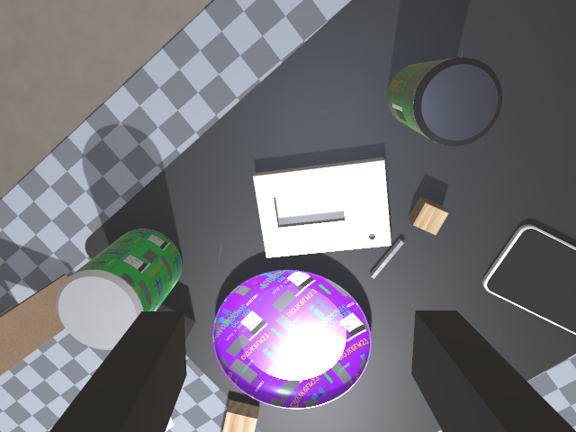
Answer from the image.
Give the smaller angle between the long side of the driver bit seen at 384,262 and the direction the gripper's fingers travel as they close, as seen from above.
about 56°
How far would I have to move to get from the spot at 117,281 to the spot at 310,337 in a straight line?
about 22 cm
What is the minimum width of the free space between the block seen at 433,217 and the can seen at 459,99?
about 7 cm
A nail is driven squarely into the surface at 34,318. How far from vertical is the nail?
about 48°
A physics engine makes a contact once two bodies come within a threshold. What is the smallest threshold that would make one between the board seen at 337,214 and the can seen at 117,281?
about 9 cm
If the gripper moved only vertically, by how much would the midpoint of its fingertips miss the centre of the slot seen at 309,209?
about 4 cm
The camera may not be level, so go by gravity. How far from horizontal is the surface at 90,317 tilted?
about 0°
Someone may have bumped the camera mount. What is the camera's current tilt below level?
about 72°
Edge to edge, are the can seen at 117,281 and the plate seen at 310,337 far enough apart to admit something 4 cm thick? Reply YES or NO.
YES
